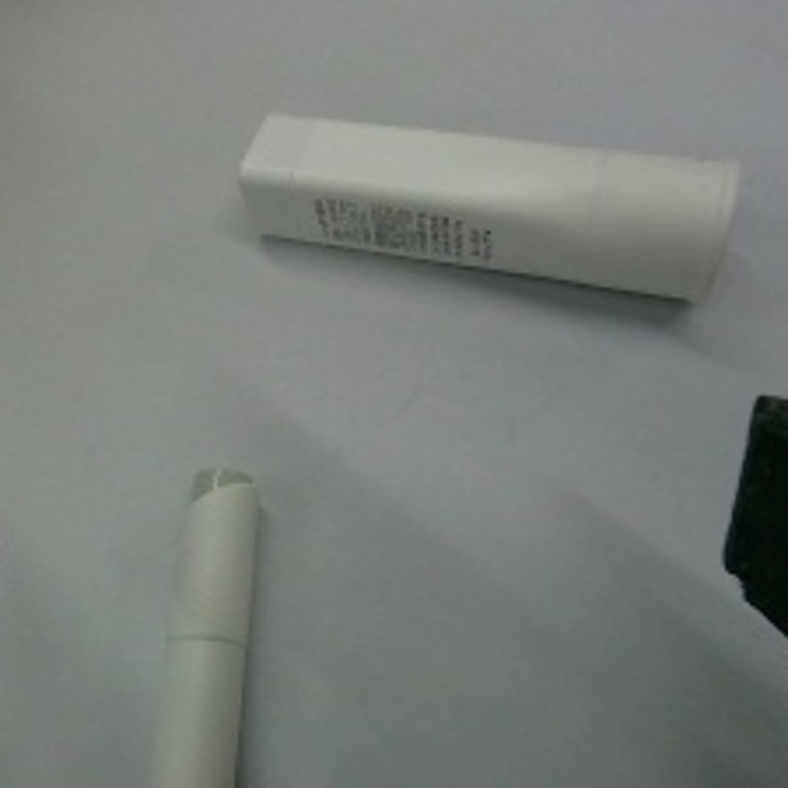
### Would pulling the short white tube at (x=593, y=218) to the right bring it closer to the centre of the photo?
no

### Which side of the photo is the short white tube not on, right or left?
left

